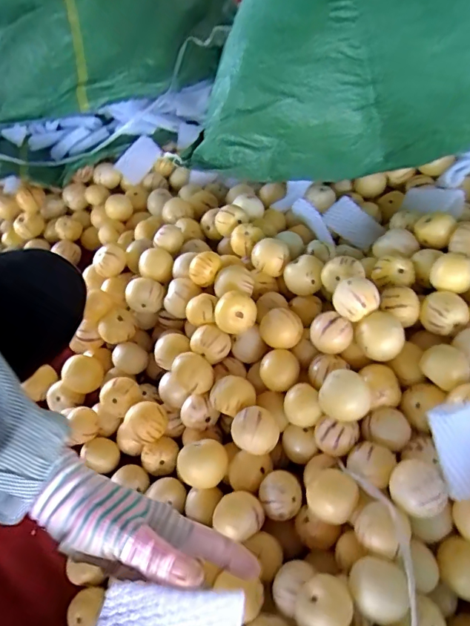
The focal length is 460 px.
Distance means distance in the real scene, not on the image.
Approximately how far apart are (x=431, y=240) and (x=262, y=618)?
0.48 meters

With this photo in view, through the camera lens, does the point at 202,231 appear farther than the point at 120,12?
No

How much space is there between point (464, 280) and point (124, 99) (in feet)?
2.18

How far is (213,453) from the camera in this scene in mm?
519

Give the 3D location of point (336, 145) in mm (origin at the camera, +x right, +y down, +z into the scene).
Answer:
(135, -223, 611)

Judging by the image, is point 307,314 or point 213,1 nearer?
point 307,314

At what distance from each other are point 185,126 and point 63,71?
243mm

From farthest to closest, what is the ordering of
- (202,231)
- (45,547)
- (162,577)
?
(202,231) > (45,547) > (162,577)

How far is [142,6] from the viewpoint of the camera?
0.89 meters

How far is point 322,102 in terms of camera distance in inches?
22.75

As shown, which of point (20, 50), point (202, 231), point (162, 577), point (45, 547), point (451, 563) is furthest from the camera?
point (20, 50)

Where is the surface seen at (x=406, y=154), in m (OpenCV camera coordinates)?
(0.240, -0.221, 0.640)

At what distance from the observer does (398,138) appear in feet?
2.00

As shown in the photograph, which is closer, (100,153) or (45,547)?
(45,547)

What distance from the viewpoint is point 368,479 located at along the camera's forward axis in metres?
0.46

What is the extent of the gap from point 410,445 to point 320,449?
95mm

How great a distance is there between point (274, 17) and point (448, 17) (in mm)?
222

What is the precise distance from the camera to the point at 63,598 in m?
0.50

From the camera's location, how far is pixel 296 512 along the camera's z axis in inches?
19.18

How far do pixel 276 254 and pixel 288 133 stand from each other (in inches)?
6.27

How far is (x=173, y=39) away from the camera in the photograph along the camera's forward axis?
0.87 meters

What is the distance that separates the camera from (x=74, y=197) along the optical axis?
88.4 centimetres

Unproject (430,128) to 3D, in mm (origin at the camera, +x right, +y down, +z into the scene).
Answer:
(251, -237, 588)
